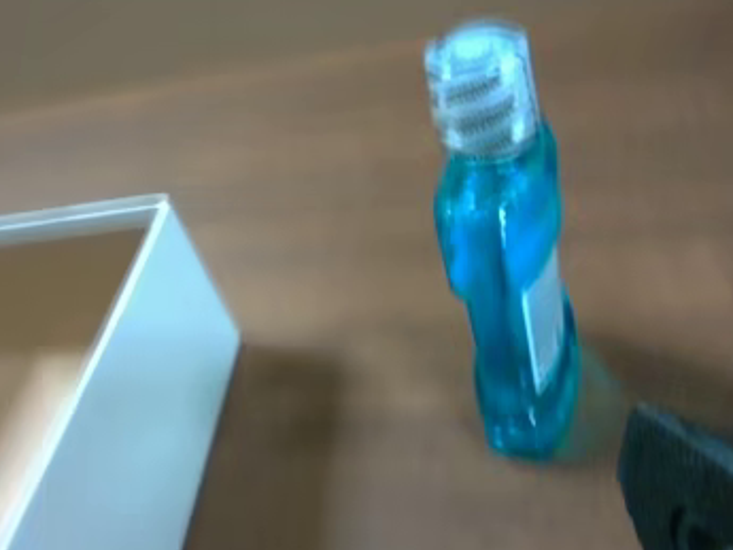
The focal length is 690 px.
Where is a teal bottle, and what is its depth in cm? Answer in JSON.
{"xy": [496, 204], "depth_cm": 21.1}
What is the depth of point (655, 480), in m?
0.087
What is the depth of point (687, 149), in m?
0.391
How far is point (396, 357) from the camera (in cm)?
33.9
